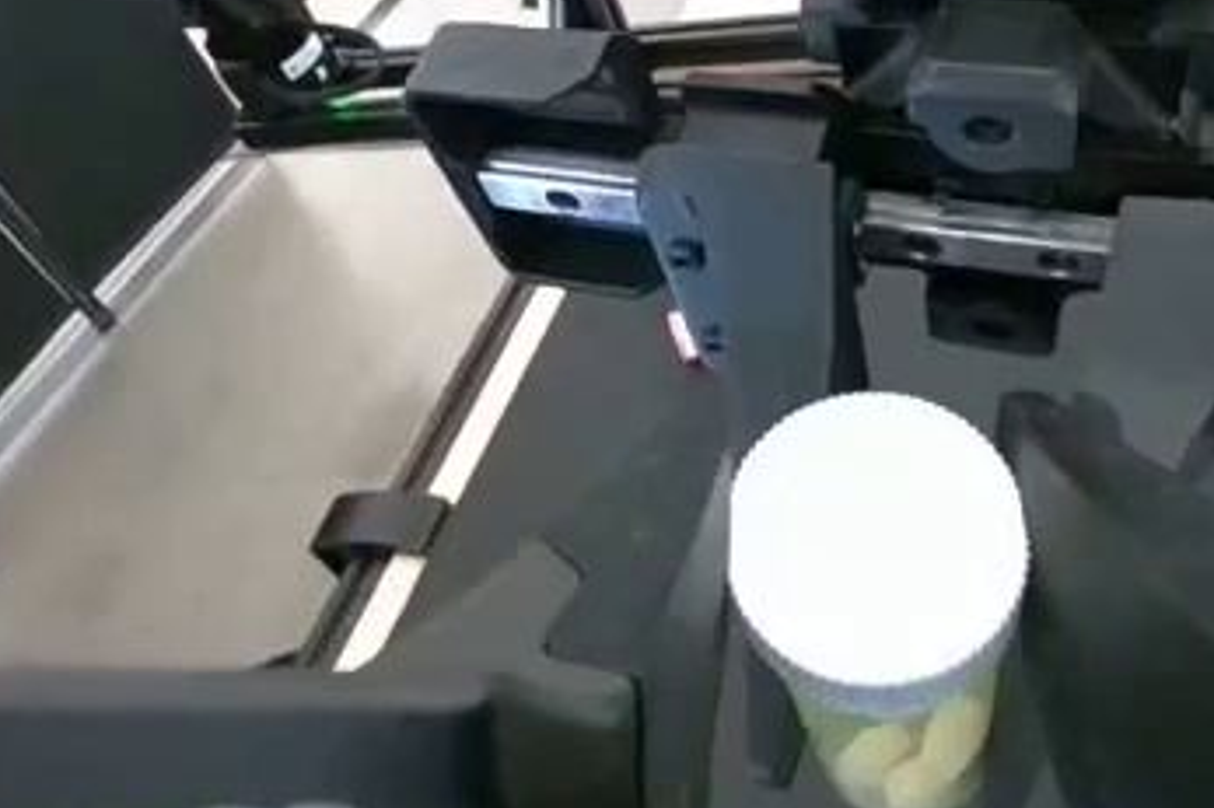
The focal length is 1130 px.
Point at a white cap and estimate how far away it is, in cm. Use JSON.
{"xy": [876, 557], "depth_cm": 9.3}
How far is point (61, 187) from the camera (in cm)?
210.5
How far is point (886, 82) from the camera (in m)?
0.169
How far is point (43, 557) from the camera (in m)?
1.785
